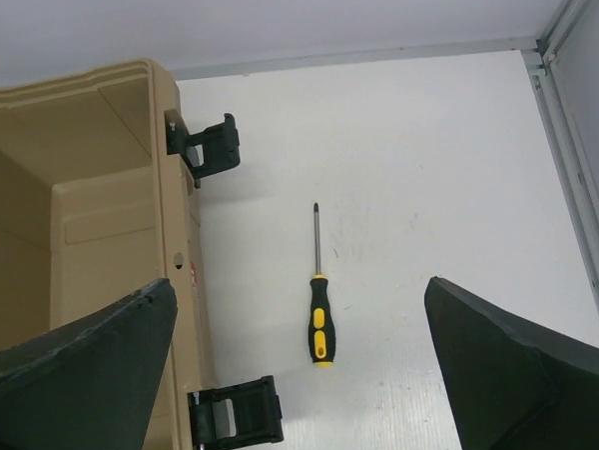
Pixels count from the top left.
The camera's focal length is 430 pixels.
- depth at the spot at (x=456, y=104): 0.59 meters.
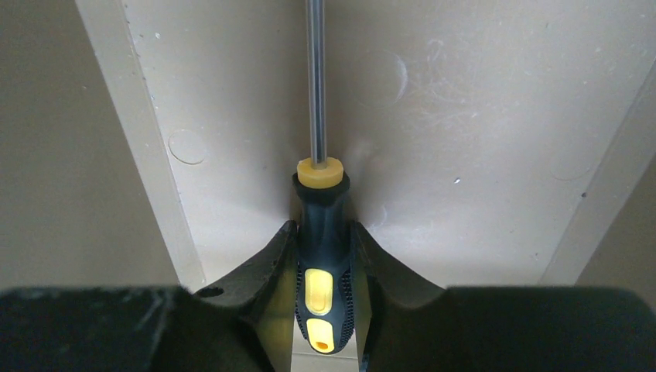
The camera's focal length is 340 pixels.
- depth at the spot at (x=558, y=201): 0.13 meters.
